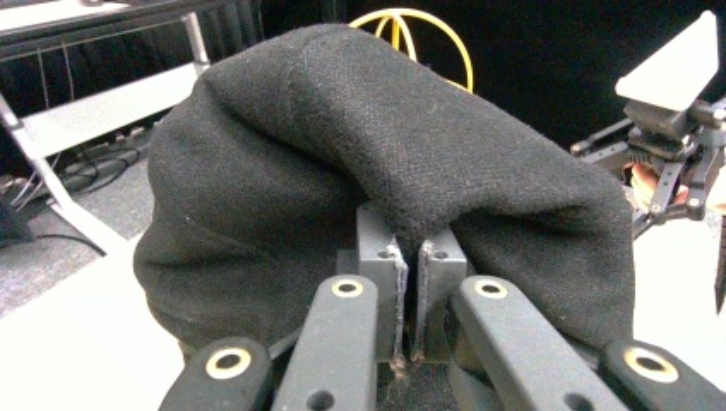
nearer the camera? pixel x=40, y=115 or pixel x=125, y=196 Answer: pixel x=40, y=115
nearer the camera? pixel x=702, y=60 or pixel x=5, y=226 Answer: pixel x=702, y=60
nearer the camera? pixel x=451, y=57 or pixel x=132, y=33 Answer: pixel x=451, y=57
